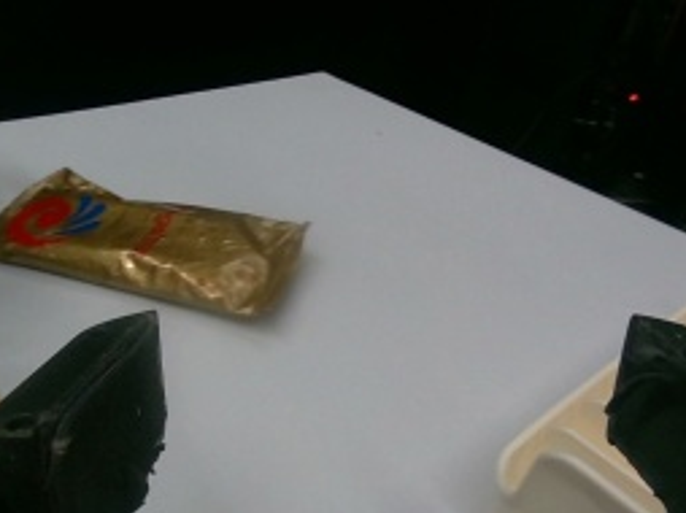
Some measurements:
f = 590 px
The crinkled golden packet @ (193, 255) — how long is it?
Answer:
0.193 m.
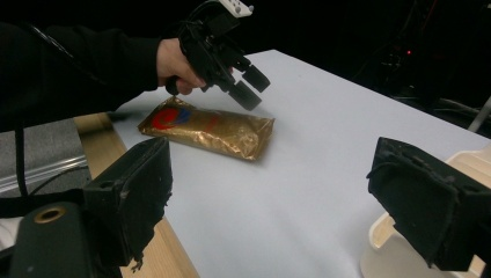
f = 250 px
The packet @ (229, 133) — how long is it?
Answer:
0.194 m.
